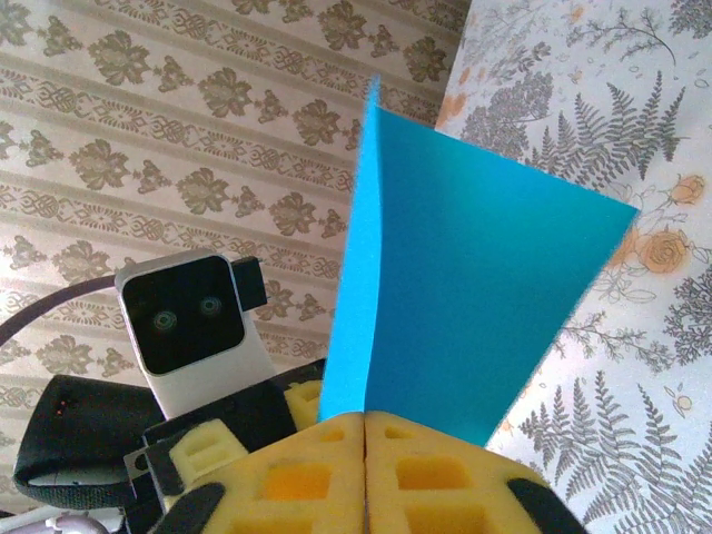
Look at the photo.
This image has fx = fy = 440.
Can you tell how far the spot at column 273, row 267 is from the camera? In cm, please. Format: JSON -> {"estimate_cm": 67.9}
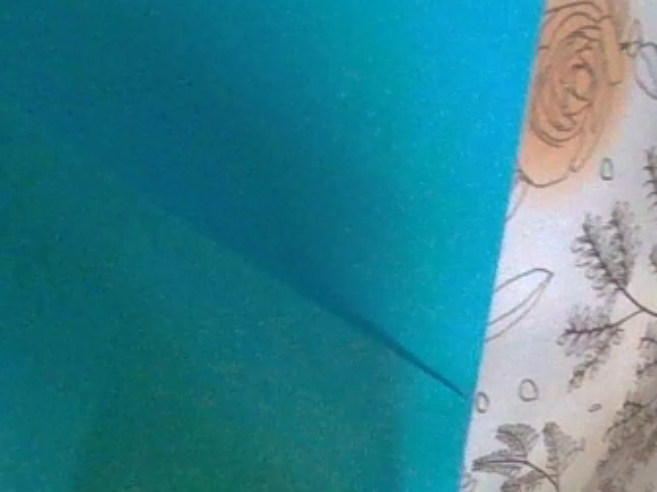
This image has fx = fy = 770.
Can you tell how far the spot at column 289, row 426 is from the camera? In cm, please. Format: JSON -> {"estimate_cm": 7.6}
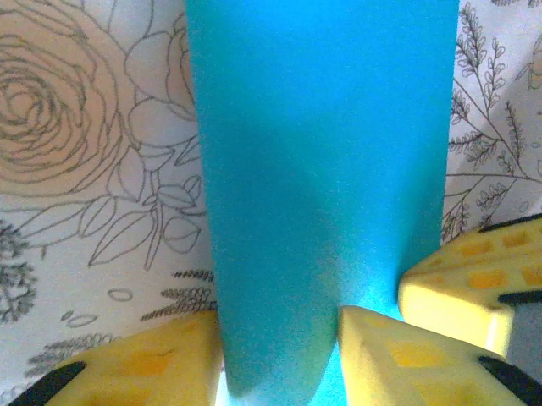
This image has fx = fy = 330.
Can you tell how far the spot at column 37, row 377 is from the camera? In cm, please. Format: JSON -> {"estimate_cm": 7.8}
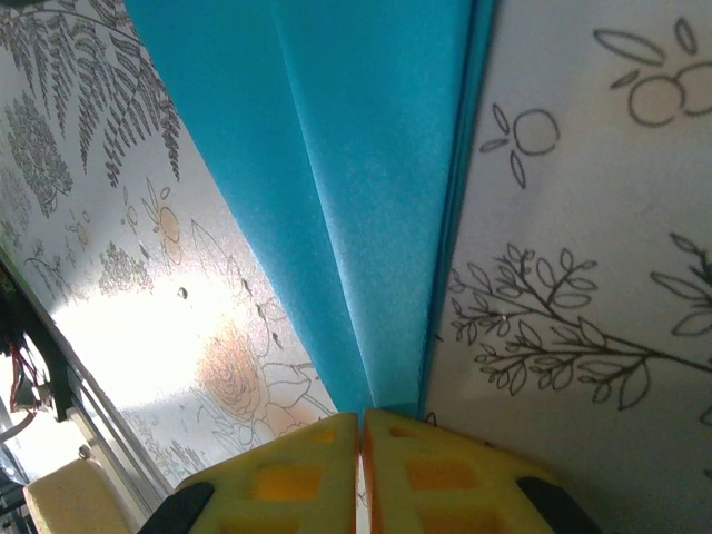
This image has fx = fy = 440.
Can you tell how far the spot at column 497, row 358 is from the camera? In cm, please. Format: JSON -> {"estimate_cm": 6.8}
